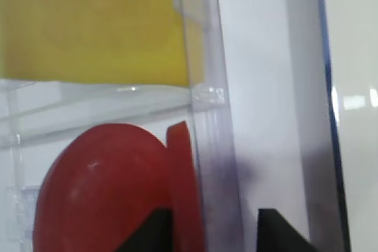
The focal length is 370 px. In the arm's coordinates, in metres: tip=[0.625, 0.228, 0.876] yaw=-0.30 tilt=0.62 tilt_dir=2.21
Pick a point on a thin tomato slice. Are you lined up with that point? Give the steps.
Thin tomato slice: at (191, 235)
Spot straight below the gripper: (217, 234)
Gap right in the image ≈ 0.004 m
Gap up in the image ≈ 0.005 m
Image right, in the arm's axes = (cos(yaw), sin(yaw)) = (cos(-0.30), sin(-0.30)) = (0.955, -0.296)
Image up, in the arm's axes = (-sin(yaw), cos(yaw)) = (0.296, 0.955)
Move = gap right × image right + gap up × image up = 0.004 × (0.955, -0.296) + 0.005 × (0.296, 0.955) = (0.005, 0.004) m
Goal = tip + move = (0.625, 0.228) + (0.005, 0.004) = (0.630, 0.232) m
Distance to move = √(0.005² + 0.004²) = 0.006 m
Lined up (within 0.02 m)? 0.006 < 0.02, so yes
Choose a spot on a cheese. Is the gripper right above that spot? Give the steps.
Cheese: at (85, 31)
Spot straight below the gripper: (217, 234)
Gap right in the image ≈ -0.058 m
Gap up in the image ≈ 0.074 m
Image right, in the arm's axes = (cos(yaw), sin(yaw)) = (cos(-0.30), sin(-0.30)) = (0.955, -0.296)
Image up, in the arm's axes = (-sin(yaw), cos(yaw)) = (0.296, 0.955)
Move = gap right × image right + gap up × image up = -0.058 × (0.955, -0.296) + 0.074 × (0.296, 0.955) = (-0.033, 0.088) m
Goal = tip + move = (0.625, 0.228) + (-0.033, 0.088) = (0.592, 0.316) m
Distance to move = √((-0.033)² + 0.088²) = 0.094 m
Lined up (within 0.02 m)? 0.094 ≥ 0.02, so no
